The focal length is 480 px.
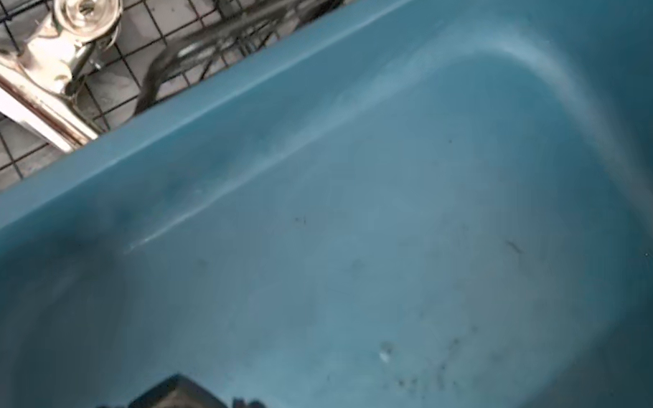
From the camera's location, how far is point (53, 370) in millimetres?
122

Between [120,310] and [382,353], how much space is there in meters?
0.080

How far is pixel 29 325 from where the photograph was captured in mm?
120

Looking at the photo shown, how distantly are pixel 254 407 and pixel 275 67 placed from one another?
0.198 feet

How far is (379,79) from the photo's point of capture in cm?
17.0

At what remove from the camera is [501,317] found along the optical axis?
18.1 cm

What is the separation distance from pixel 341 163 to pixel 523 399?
87mm

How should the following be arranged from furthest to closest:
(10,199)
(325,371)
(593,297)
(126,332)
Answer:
(593,297) → (325,371) → (126,332) → (10,199)

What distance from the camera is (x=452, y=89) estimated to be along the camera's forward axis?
0.183 m

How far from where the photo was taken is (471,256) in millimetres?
180

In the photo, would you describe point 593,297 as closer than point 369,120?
No

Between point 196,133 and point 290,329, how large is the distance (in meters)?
0.073

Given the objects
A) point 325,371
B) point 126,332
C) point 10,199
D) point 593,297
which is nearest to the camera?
point 10,199

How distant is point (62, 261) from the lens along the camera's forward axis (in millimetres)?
120

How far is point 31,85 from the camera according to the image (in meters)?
0.117

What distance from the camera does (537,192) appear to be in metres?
0.192

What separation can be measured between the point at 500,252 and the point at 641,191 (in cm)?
5.5

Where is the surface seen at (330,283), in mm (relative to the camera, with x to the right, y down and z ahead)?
(-1, 22, 159)

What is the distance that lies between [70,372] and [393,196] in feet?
0.364

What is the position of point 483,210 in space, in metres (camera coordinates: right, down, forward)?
(0.048, 0.001, 0.183)

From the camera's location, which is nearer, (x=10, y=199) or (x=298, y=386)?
(x=10, y=199)

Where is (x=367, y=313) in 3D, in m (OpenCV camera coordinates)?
(0.010, 0.031, 0.163)

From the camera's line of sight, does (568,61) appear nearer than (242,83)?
No
